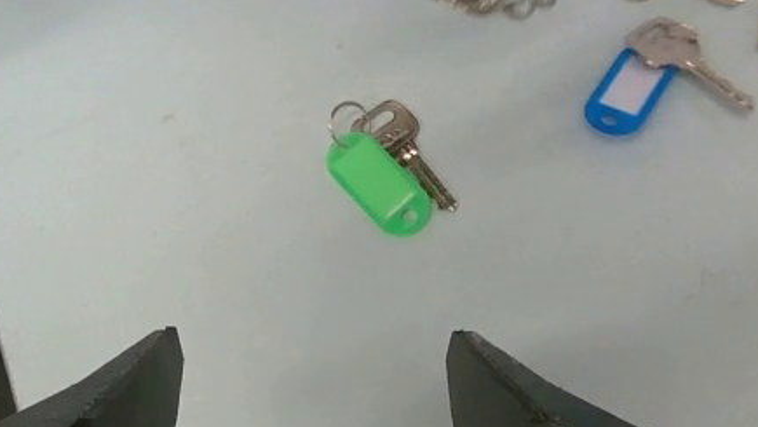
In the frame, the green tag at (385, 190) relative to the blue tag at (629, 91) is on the left.
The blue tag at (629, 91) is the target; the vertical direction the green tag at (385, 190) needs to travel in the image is up.
